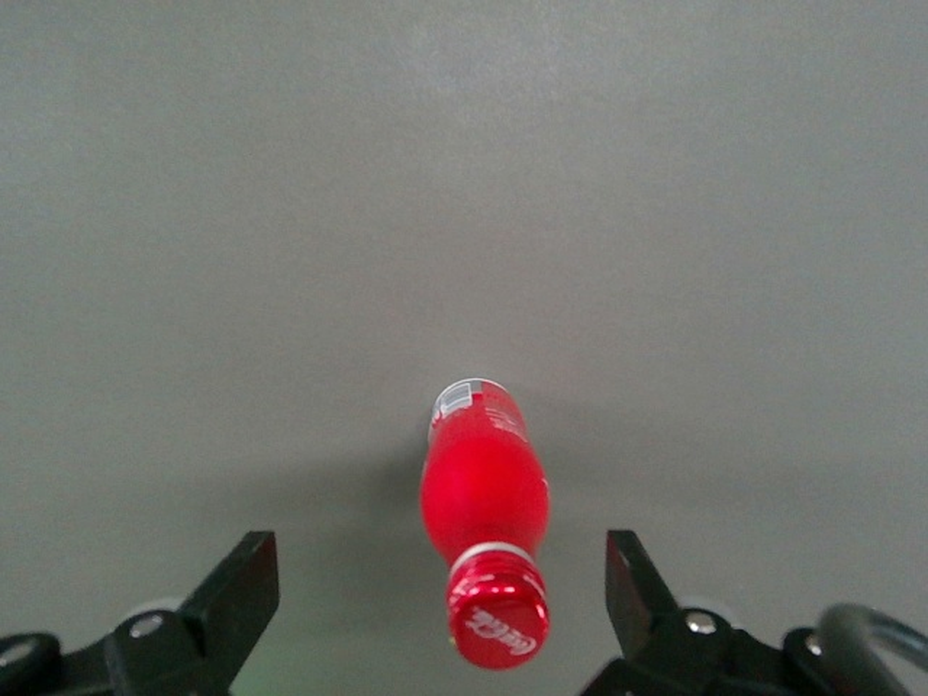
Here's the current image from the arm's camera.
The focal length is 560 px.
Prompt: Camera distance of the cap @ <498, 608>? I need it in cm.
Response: About 13.6 cm.

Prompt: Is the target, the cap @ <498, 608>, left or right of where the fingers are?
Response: Right.

